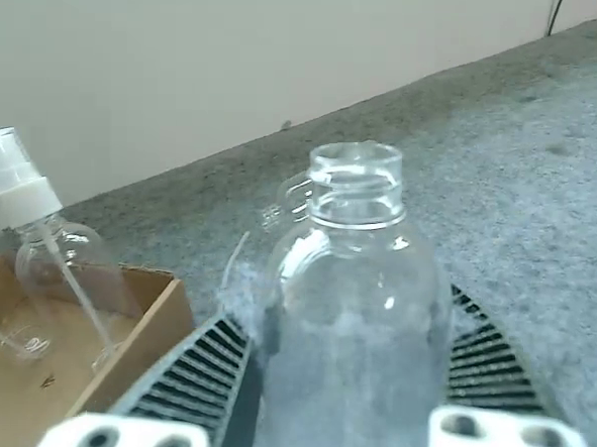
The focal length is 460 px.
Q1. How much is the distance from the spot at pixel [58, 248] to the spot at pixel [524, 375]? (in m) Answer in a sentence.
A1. They're about 0.204 meters apart.

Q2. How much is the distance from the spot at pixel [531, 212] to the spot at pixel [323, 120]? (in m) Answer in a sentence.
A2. They're about 0.264 meters apart.

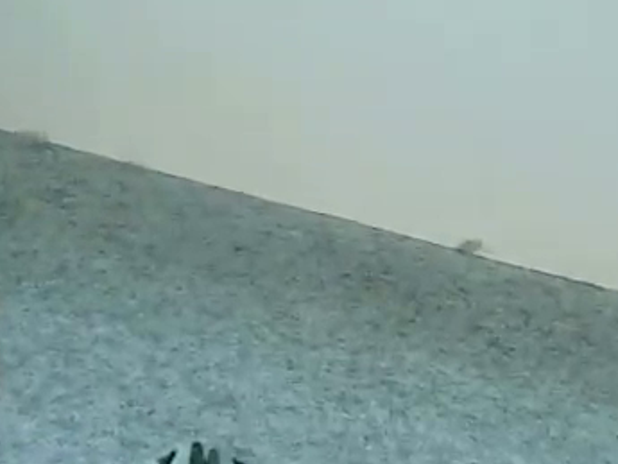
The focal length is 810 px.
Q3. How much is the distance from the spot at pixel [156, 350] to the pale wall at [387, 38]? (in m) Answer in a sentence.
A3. They're about 0.204 meters apart.

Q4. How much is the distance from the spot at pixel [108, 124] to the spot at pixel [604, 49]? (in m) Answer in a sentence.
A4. They're about 0.274 meters apart.

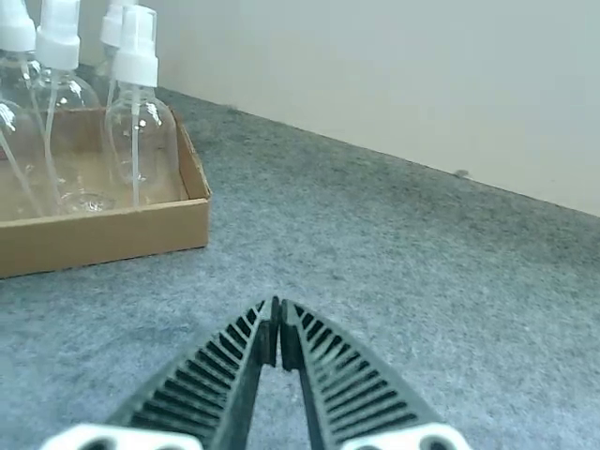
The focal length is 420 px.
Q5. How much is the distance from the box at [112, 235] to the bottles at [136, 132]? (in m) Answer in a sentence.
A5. They're about 0.066 meters apart.

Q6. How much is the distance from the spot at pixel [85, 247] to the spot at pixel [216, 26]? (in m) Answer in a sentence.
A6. They're about 0.299 meters apart.

